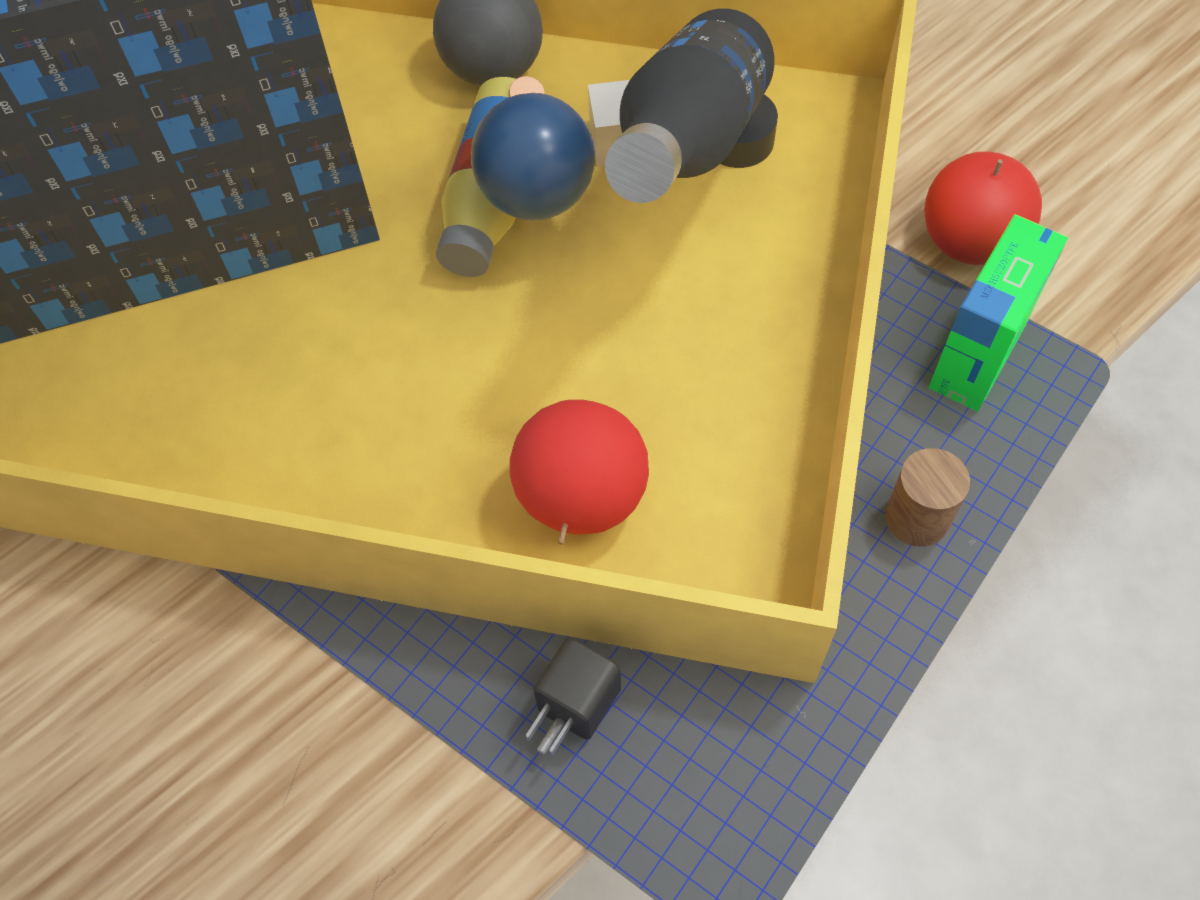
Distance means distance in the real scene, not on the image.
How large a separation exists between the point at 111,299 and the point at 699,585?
1.194 ft

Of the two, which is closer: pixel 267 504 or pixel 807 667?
pixel 807 667

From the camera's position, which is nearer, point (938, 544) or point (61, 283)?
point (938, 544)

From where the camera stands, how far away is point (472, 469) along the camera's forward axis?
2.165 ft

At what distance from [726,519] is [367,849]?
0.772 ft

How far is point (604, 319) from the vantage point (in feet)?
2.305

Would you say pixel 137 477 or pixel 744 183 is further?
pixel 744 183

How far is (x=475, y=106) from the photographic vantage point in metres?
0.733

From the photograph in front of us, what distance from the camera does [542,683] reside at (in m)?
0.568

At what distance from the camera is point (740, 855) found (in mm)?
567

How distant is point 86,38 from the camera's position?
555mm

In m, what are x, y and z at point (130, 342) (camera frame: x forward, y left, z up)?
(0.703, 0.262, 0.060)

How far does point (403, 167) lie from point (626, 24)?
0.168 metres

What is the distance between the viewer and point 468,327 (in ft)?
2.304

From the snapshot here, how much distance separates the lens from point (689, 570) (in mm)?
630

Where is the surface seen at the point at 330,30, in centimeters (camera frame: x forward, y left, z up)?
(81.4, 17.4, 27.2)

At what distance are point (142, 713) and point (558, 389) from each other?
265 mm
